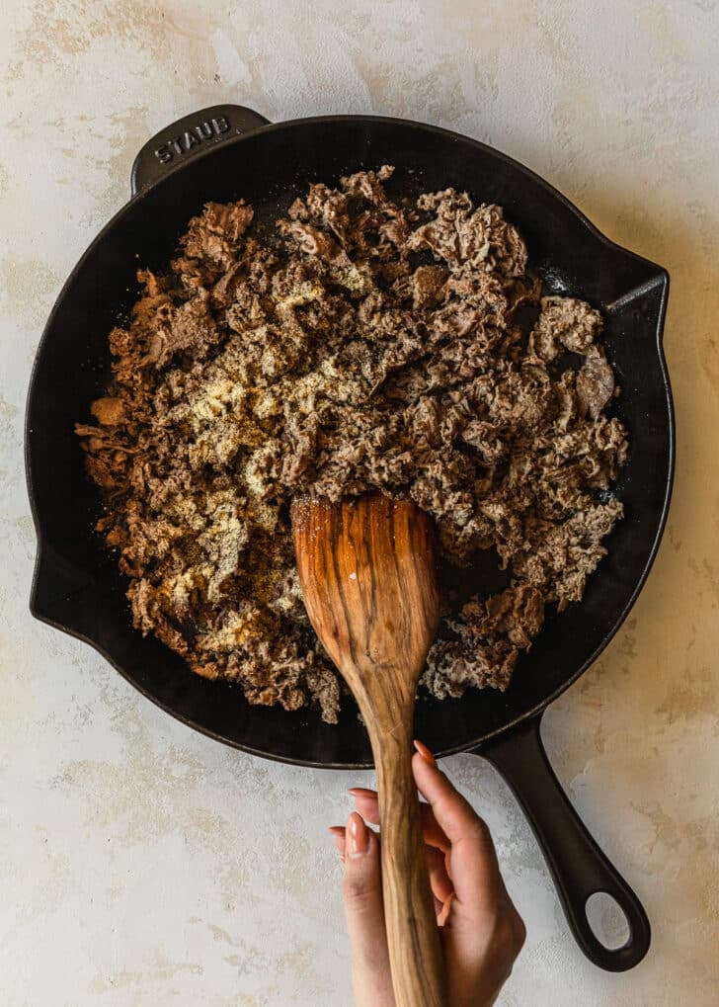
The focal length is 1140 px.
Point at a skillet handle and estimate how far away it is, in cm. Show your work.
Pixel: (567, 846)
Opposite edges: (507, 733), (631, 966)
Apparent size = sqrt((631 - 507)^2 + (966 - 733)^2) = 264 px
Real size: about 12.4 cm
Distance from the camera = focal length * real size / apparent size = 1140 * 12.4 / 264 = 53.5 cm
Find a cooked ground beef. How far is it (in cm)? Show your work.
Pixel: (351, 420)
Opposite edges: (101, 484), (608, 368)
Apparent size = sqrt((608 - 101)^2 + (484 - 368)^2) = 520 px
Real size: about 23.9 cm
Distance from the camera = focal length * real size / apparent size = 1140 * 23.9 / 520 = 52.4 cm
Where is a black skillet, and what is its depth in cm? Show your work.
Pixel: (564, 637)
Opposite edges: (165, 129), (643, 952)
Apparent size = sqrt((643 - 165)^2 + (952 - 129)^2) = 952 px
Real size: about 44.3 cm
Distance from the camera = focal length * real size / apparent size = 1140 * 44.3 / 952 = 53.0 cm
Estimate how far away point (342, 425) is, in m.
0.51
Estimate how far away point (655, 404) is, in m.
0.53
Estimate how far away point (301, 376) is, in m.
0.51
